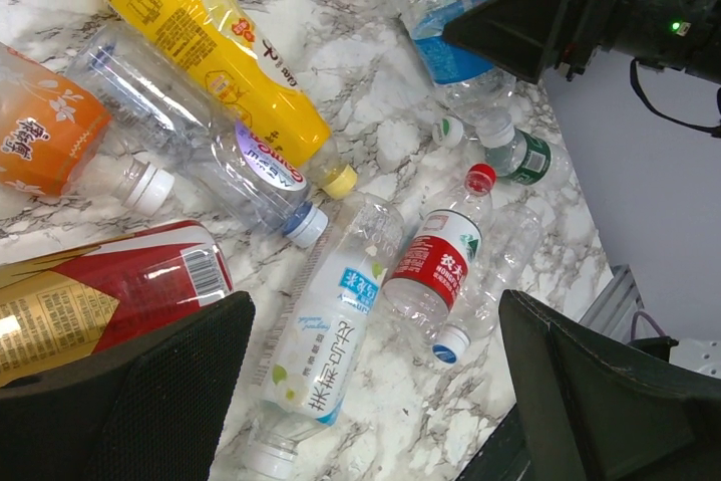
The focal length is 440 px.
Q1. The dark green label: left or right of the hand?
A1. Right.

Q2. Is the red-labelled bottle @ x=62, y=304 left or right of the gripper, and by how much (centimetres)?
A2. Left by 14.6 cm.

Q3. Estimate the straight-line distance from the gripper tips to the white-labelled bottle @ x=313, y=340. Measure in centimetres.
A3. About 15.5 cm.

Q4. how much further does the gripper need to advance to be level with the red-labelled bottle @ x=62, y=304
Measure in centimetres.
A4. About 2.6 cm.

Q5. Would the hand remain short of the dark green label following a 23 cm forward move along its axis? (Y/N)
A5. Y.

